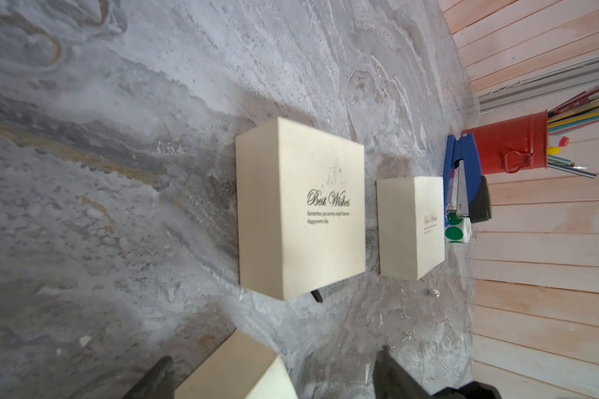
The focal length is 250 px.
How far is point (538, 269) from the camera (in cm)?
57.5
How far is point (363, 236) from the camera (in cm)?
16.1
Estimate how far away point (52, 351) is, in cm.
8.6
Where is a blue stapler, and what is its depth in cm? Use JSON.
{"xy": [462, 162], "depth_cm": 39.5}
